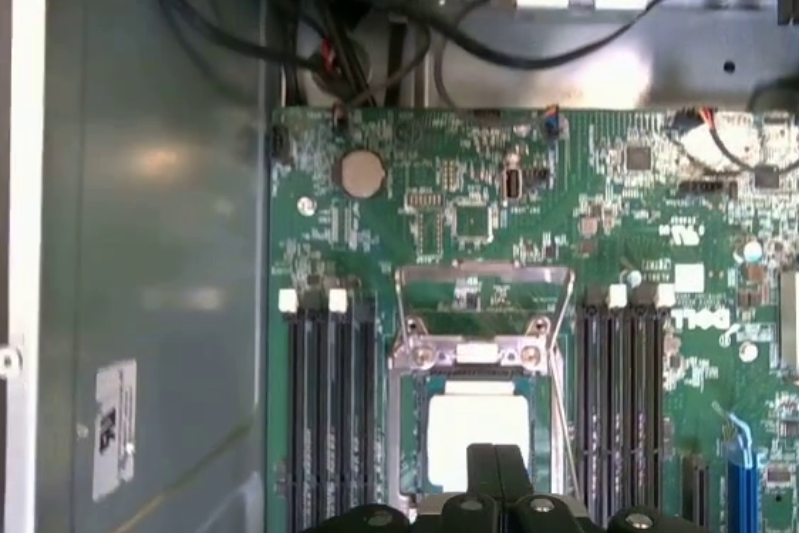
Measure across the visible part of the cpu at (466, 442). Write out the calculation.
True span ≈ 4.4 cm
Opposite edges: (427, 442), (529, 442)
Apparent span = 529 - 427 = 102 px
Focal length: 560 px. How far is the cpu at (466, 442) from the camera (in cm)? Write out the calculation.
Depth = focal length · true span / apparent span = 560 · 4.4 / 102 = 24.2 cm
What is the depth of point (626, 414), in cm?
24.3
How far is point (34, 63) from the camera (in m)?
0.09
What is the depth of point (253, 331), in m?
0.23
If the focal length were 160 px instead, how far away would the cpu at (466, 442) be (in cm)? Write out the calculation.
Depth = focal length · true span / apparent span = 160 · 4.4 / 102 = 6.9 cm
